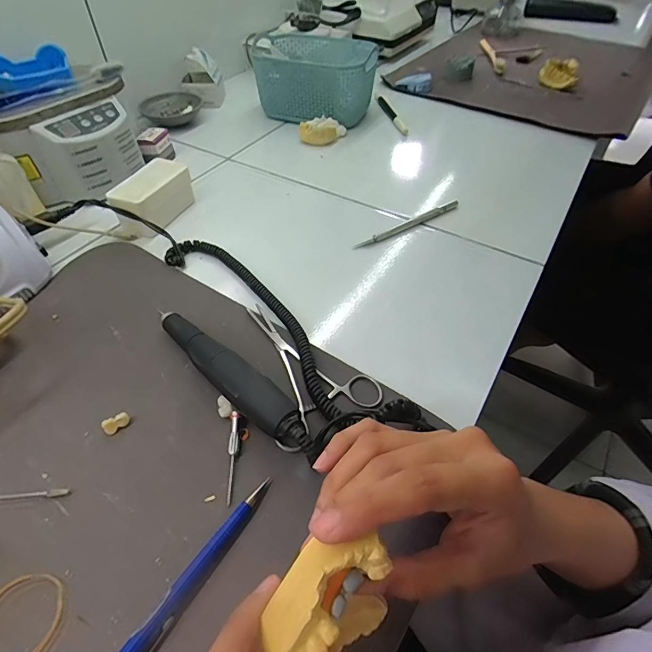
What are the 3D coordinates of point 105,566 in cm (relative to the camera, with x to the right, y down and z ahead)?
(-12.1, 13.3, 23.0)

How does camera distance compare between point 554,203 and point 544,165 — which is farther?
point 554,203

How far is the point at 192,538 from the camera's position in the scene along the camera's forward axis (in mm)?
239

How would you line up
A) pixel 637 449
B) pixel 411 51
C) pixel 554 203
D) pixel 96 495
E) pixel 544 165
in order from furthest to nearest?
pixel 637 449, pixel 411 51, pixel 554 203, pixel 544 165, pixel 96 495

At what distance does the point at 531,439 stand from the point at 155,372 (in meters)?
1.07

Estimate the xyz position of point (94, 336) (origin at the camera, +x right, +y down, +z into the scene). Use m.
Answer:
(-0.187, 0.008, 0.336)

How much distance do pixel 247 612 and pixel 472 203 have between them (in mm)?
821

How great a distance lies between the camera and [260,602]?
0.536ft

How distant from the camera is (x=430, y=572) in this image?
182mm

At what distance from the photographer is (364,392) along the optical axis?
0.30m

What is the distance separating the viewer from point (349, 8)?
2.388 ft

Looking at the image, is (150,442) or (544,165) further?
(544,165)

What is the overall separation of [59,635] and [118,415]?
12.0 cm

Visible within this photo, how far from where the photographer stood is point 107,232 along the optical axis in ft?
1.36

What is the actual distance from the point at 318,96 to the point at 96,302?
40.2cm

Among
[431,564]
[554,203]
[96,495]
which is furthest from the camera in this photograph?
[554,203]

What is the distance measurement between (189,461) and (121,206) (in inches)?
10.58

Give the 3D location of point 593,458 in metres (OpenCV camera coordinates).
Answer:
(0.679, 0.337, 1.056)

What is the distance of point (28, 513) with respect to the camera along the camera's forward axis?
0.25 m

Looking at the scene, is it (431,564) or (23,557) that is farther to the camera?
(23,557)

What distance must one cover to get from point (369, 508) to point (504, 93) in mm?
758

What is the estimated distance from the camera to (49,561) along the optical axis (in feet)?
0.76

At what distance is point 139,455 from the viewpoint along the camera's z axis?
0.27 metres
